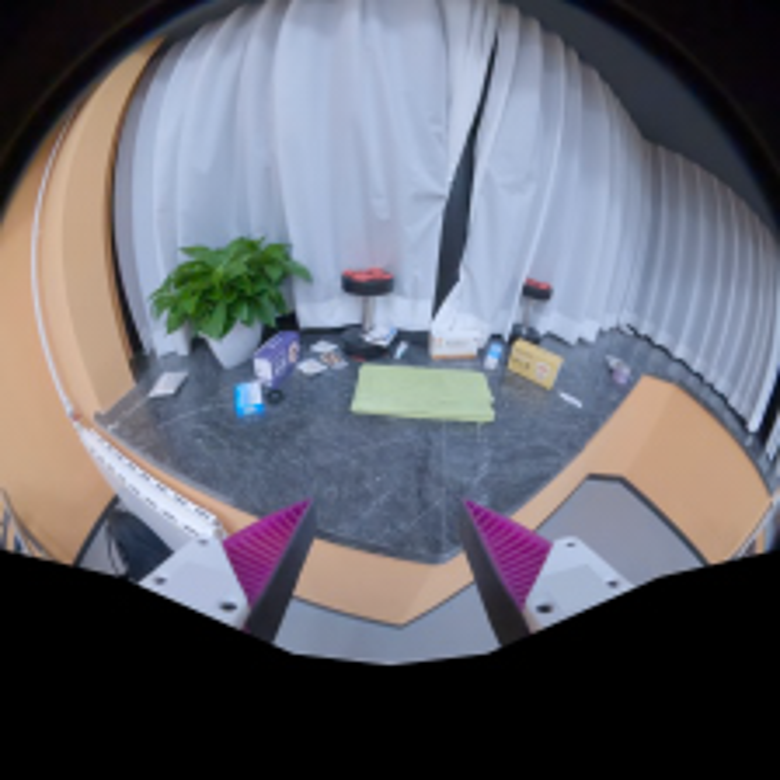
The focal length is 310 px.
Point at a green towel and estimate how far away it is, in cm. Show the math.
Pixel: (426, 398)
Edges: (357, 389), (492, 397)
Size in the image = √((492 - 357)² + (397 - 389)²) = 135 px
Real size ≈ 37.2 cm
Depth = focal length × real size / size in the image = 310 × 37.2 / 135 = 85.4 cm
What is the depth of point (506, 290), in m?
0.962
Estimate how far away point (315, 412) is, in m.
0.745
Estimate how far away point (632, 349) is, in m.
1.302
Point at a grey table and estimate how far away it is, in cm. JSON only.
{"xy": [349, 471], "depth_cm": 60.1}
